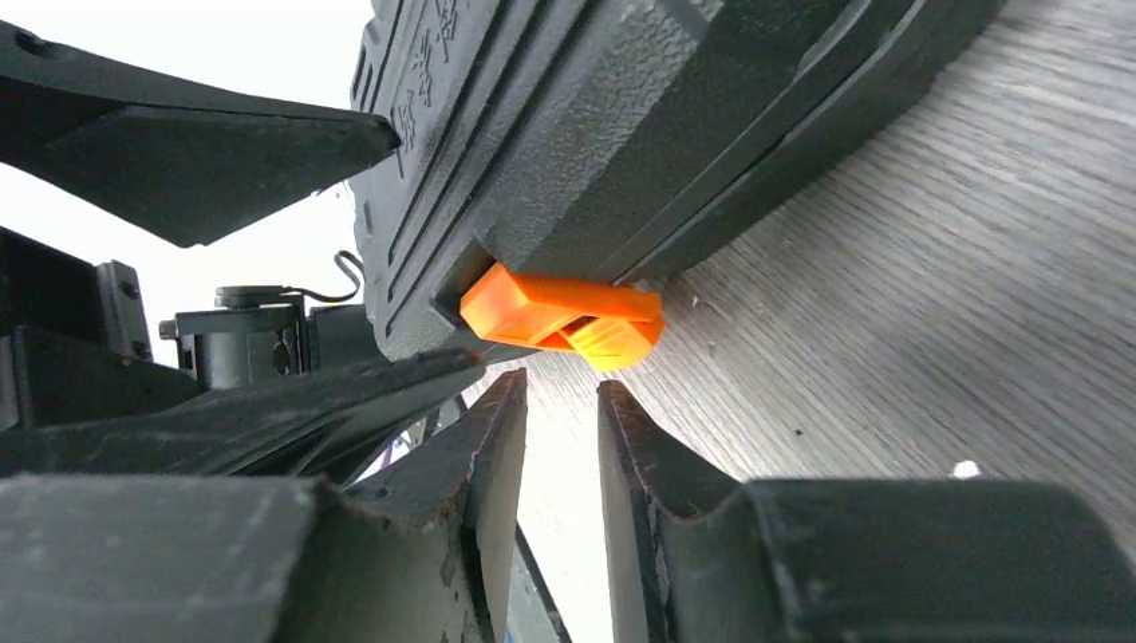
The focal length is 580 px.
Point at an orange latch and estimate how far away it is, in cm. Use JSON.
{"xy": [574, 315], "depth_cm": 14.7}
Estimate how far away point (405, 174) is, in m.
0.194
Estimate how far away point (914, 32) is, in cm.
8.7
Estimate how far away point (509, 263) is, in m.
0.134
